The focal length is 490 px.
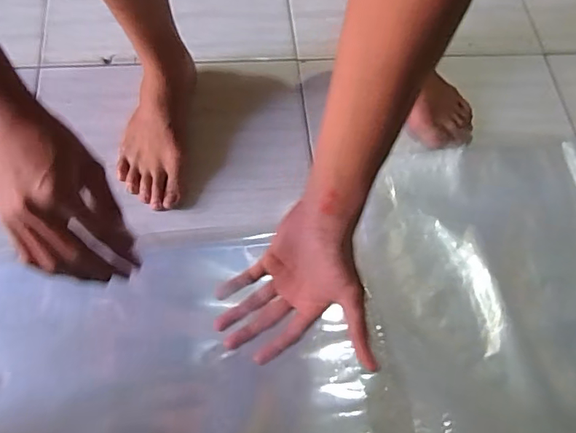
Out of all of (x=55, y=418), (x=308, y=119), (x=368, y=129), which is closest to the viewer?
(x=368, y=129)

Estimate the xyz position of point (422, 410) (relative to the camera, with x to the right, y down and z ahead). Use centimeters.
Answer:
(15.0, 21.9, 55.1)

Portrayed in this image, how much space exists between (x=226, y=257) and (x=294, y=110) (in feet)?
0.93

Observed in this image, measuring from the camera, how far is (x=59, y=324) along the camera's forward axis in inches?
20.51

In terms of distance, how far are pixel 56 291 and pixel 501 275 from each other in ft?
1.82

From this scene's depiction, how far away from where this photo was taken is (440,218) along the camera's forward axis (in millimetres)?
688

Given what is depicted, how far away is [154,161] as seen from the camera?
0.65m

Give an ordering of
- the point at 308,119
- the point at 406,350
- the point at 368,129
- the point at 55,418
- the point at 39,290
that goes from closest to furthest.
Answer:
the point at 368,129 < the point at 55,418 < the point at 39,290 < the point at 406,350 < the point at 308,119

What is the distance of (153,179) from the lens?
64.3 centimetres

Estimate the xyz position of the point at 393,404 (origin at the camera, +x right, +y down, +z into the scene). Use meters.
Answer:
(0.119, 0.216, 0.555)

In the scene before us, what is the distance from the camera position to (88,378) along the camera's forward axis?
1.650 ft

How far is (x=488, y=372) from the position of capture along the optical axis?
590 millimetres

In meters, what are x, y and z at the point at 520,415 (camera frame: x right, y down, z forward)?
(0.258, 0.224, 0.561)

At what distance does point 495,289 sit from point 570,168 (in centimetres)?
23.6

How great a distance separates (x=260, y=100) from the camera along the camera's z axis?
770 mm

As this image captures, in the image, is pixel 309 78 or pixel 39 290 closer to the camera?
pixel 39 290

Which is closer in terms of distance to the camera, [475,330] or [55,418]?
[55,418]

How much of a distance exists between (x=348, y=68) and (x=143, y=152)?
0.38 m

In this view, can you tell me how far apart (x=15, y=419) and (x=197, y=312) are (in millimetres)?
227

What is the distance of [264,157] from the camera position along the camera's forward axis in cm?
73.1

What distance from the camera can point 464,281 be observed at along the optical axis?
2.117ft
